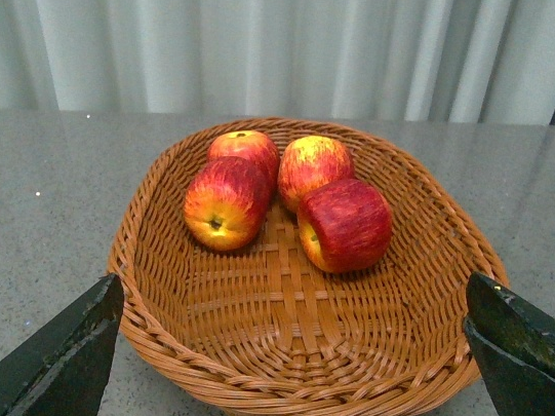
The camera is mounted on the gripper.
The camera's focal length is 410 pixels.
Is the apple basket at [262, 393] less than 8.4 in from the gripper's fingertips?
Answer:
yes
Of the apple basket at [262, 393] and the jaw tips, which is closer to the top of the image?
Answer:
the jaw tips
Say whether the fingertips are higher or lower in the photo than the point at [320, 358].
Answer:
higher
